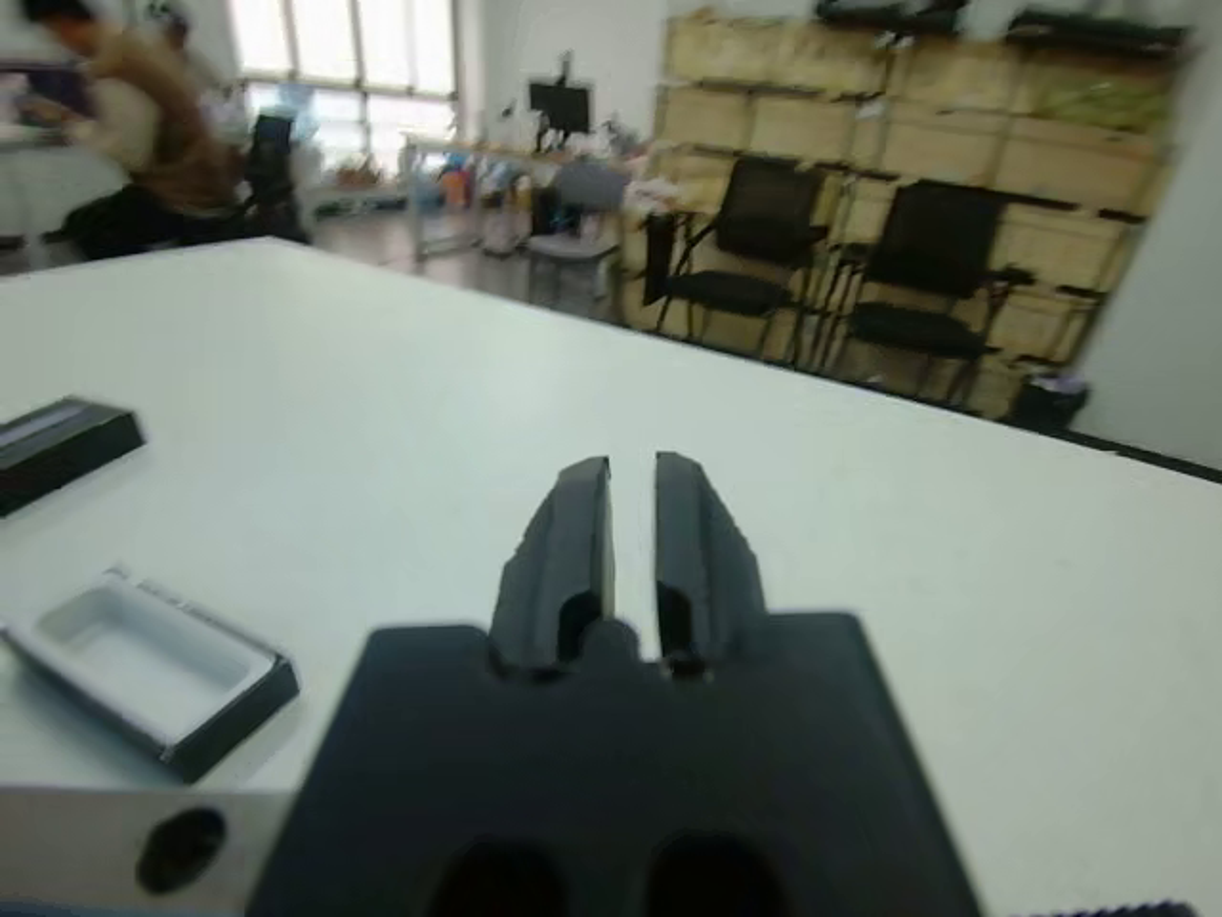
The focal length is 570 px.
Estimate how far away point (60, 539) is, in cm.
28.6
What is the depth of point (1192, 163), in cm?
207.4
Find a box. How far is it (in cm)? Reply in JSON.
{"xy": [144, 669], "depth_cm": 22.7}
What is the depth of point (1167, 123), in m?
2.22
